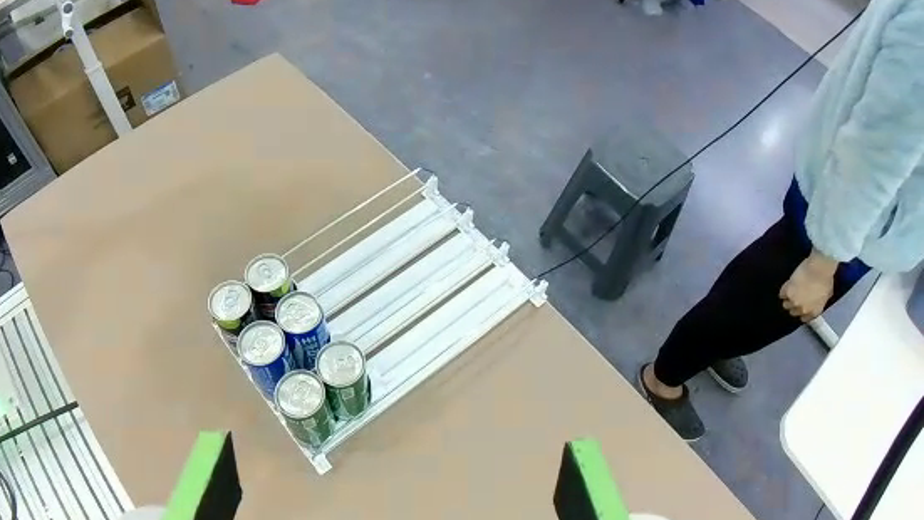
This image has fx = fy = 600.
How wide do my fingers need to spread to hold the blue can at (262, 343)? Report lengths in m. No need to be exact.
0.05m.
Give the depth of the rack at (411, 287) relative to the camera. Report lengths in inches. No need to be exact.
32in.
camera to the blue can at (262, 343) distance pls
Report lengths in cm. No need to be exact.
63cm.
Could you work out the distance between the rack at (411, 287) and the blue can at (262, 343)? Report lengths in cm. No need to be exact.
26cm.
